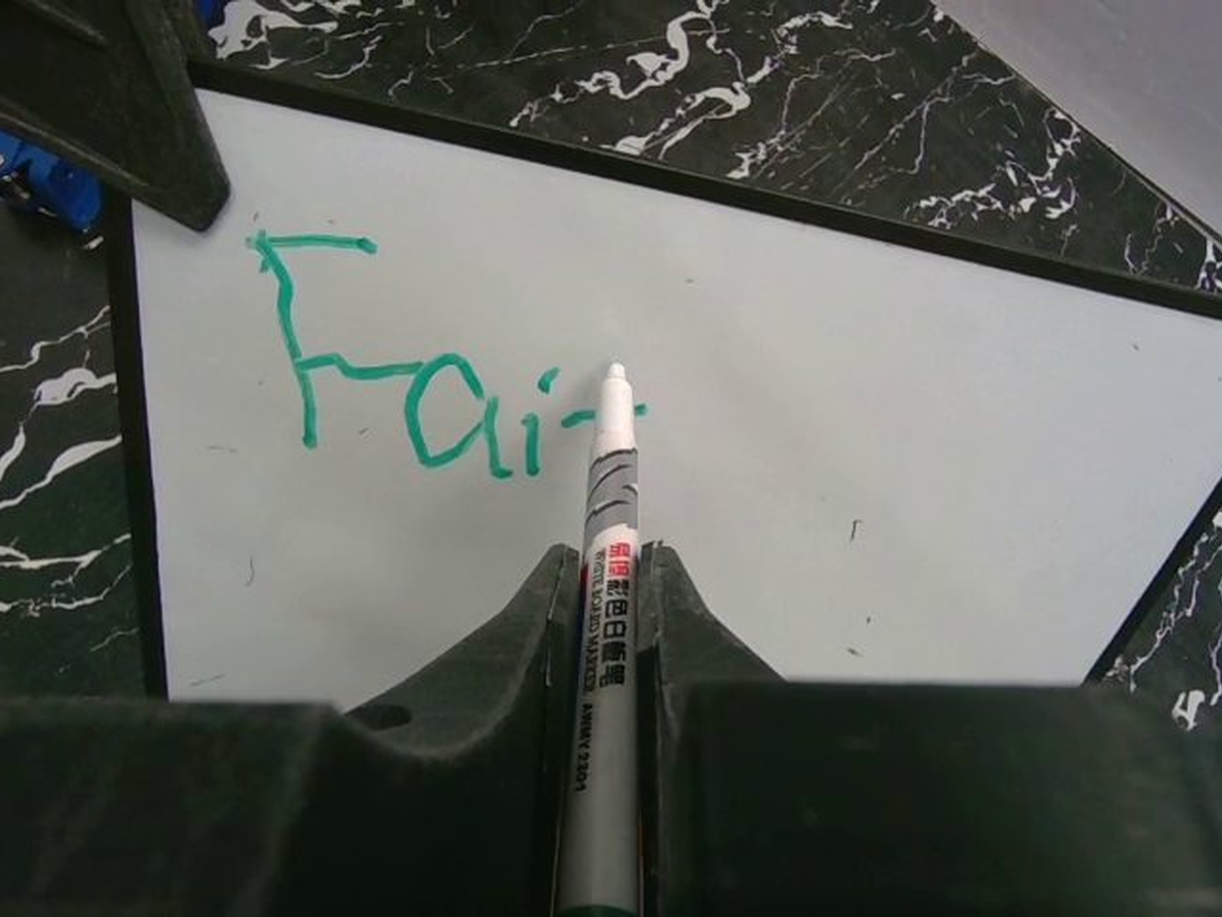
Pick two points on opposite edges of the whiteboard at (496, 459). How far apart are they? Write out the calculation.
Actual span ≈ 28.5 cm
Opposite edges: (146, 382), (1138, 600)
Span in the image = √((1138 - 146)² + (600 - 382)²) = 1016 px
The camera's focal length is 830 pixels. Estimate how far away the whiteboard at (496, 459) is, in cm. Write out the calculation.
Distance from the camera = focal length × actual span / span in the image = 830 × 28.5 / 1016 = 23.3 cm
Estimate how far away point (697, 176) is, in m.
0.181
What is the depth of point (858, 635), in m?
0.250
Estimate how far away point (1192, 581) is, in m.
0.423
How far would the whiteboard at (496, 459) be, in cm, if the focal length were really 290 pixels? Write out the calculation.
Distance from the camera = focal length × actual span / span in the image = 290 × 28.5 / 1016 = 8.1 cm
